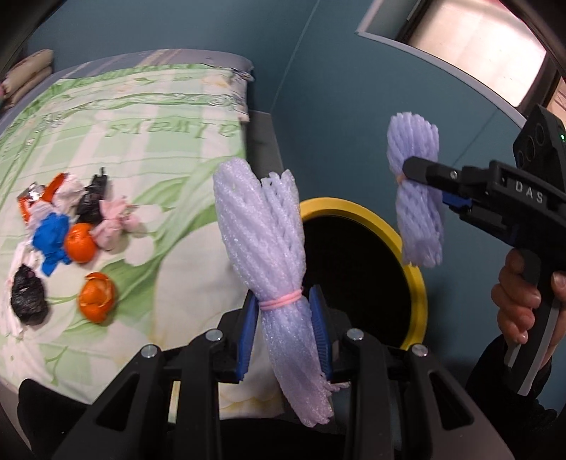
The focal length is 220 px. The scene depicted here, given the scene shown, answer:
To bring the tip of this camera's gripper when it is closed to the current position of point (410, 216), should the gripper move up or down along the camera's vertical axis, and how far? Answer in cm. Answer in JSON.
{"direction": "up", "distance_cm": 5.0}

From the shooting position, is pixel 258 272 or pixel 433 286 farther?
pixel 433 286

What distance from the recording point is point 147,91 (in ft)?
1.54

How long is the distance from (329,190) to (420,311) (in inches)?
22.24

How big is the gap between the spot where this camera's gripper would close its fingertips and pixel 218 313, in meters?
0.15

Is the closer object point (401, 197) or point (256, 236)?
point (256, 236)

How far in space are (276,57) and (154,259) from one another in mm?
1642

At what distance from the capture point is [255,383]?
0.23 metres

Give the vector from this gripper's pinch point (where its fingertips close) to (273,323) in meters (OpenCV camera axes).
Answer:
(-0.005, 0.006, -0.028)

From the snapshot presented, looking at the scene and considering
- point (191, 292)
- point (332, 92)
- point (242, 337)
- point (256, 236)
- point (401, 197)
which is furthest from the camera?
point (332, 92)

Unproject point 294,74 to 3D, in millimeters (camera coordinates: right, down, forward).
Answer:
(75, -1104, 1136)

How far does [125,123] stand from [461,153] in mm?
747

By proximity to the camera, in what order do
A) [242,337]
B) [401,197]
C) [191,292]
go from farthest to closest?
[191,292], [401,197], [242,337]

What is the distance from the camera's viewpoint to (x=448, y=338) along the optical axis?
298 mm

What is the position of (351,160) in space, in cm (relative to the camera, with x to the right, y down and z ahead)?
(21.7, -25.5, 63.8)

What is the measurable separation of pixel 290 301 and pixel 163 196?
0.30 meters

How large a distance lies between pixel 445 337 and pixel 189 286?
1.495ft

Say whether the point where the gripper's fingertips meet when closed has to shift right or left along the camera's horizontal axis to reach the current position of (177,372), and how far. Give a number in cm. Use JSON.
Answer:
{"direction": "left", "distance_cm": 3.7}

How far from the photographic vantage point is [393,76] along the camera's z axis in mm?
423

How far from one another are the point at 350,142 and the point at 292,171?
47.9 cm

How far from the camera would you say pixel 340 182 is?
27.48 inches

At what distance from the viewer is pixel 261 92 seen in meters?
1.42

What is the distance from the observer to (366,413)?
0.139 ft

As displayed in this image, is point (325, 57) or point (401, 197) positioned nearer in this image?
point (401, 197)

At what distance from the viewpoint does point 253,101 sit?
1474mm

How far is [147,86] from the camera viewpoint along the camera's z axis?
48.7 centimetres

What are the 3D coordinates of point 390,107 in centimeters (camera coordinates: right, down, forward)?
(29.2, -36.4, 46.2)
